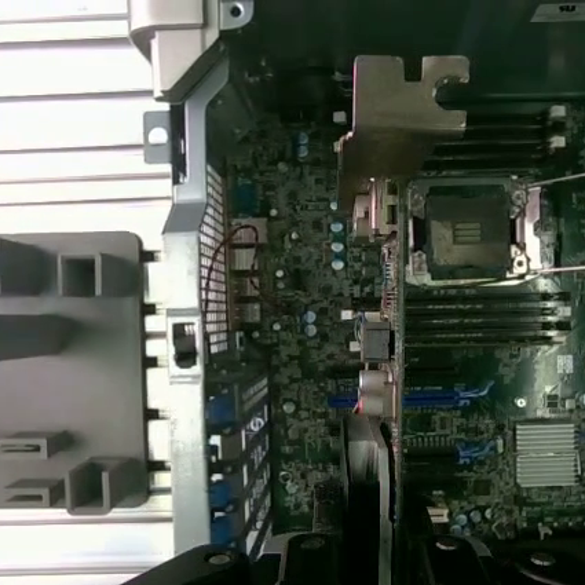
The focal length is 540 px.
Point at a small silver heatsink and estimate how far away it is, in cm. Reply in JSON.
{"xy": [547, 460], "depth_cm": 38.1}
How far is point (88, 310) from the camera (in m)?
0.403
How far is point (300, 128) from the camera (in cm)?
38.0
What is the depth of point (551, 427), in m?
0.381
